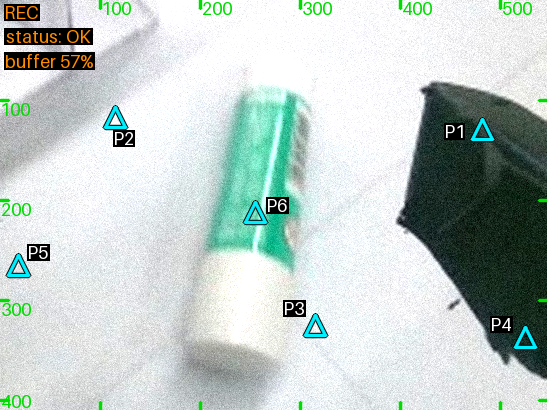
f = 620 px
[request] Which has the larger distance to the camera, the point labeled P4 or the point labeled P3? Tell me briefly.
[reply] the point labeled P3
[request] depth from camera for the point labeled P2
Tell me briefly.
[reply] Somewhere near 20.3 cm.
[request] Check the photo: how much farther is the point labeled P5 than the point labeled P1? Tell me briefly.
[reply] Close to 7.4 cm.
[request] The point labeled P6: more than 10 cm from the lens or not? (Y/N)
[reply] Y
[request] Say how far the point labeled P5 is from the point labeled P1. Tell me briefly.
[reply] Around 13.1 cm.
